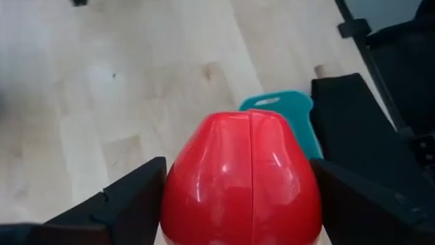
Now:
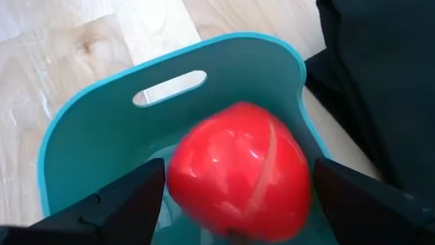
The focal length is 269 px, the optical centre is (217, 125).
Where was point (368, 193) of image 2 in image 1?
on the gripper
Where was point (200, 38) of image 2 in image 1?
[259, 81]
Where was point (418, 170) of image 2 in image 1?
[334, 145]
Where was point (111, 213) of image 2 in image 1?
on the gripper
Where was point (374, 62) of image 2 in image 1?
[327, 106]
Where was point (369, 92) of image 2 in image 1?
[323, 116]
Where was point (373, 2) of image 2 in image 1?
[330, 83]
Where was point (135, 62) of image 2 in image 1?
[230, 87]
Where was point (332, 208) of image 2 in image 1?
on the gripper
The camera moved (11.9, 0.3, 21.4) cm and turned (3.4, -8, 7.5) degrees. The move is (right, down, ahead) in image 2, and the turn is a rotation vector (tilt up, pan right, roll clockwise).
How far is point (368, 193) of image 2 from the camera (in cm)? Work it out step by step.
Same point in image 1: it moves with the camera, so can't triangulate
Estimated depth ≈ 7.5 cm
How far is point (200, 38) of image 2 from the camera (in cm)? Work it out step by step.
Same point in image 1: (259, 81)
Lens distortion: small
With the camera's turn undone = (259, 81) rotated by (-3.4, 8, -7.5) degrees = (293, 88)
Parallax in x = 293 − 200 = 93 px
Pixels from centre = 293 − 217 = 76 px
Depth = (focal length × move right − pixels from centre × move ahead) ÷ parallax = (269 × 11.9 − 76 × 21.4) ÷ 93 = (3201.1 − 1626.4) ÷ 93 = 1574.7 ÷ 93 = 16.9 cm
